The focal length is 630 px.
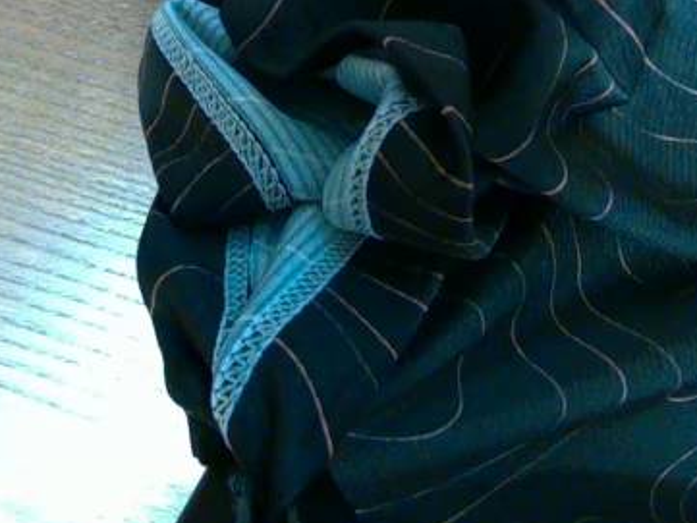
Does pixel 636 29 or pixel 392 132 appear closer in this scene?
pixel 392 132

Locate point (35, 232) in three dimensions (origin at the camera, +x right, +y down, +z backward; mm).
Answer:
(-95, -9, -179)

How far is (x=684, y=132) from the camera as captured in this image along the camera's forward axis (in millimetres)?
192

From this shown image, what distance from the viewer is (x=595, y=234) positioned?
0.193 meters

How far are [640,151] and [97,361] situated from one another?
0.174 metres

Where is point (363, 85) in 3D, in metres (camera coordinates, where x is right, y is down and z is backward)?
(0.003, -0.042, -0.149)

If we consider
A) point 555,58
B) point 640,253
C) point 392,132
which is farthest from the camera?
point 640,253

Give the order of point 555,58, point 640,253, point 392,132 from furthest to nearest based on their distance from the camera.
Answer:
point 640,253 > point 555,58 > point 392,132

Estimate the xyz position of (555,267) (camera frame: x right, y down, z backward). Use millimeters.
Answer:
(60, 2, -193)

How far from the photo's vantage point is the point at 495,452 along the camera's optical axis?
200mm

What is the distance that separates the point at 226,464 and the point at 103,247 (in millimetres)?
120

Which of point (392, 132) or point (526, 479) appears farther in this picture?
point (526, 479)

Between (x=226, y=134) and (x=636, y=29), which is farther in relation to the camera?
(x=636, y=29)

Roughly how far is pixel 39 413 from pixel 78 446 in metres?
0.016

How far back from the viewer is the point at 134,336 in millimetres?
190

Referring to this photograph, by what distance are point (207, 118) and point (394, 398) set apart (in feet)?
0.320

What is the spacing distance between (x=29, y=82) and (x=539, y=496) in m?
0.205

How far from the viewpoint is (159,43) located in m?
0.151

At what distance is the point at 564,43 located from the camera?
0.581 feet

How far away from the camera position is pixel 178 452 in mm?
200

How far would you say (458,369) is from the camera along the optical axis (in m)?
0.191

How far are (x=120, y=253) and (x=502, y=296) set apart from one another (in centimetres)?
11.4

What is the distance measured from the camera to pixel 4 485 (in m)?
0.195
